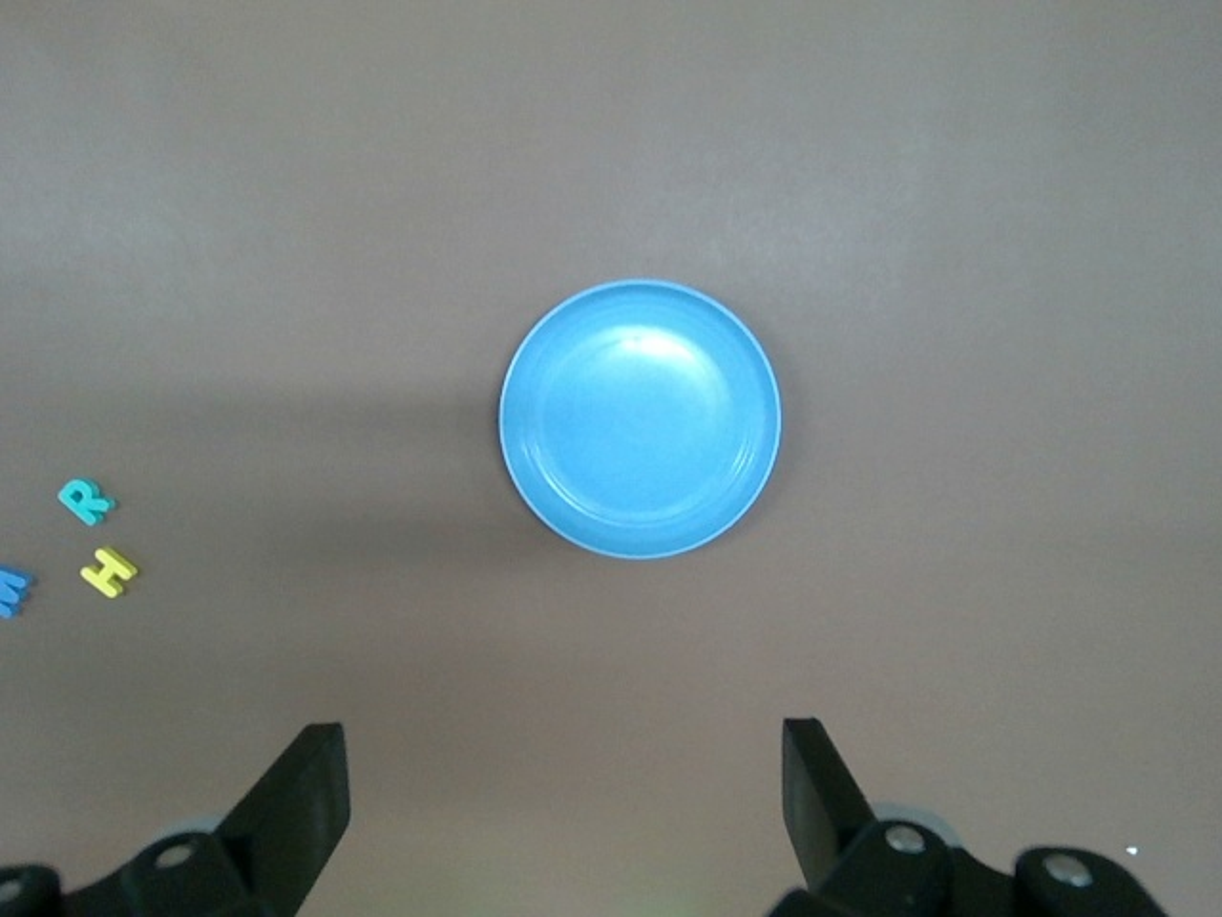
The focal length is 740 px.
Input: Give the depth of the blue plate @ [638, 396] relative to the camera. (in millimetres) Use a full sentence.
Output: From the lens, the blue plate @ [638, 396] is about 532 millimetres away.
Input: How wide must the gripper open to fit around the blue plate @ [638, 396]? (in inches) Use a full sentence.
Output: The width of the blue plate @ [638, 396] is 7.7 inches.
